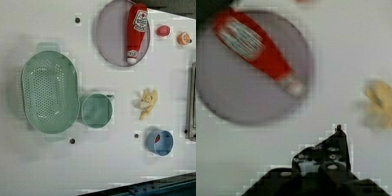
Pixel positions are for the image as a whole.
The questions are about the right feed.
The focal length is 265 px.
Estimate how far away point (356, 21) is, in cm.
57.0
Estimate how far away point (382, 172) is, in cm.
56.3
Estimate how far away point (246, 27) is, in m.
0.514
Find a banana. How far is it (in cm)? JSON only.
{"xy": [383, 106], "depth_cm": 56.7}
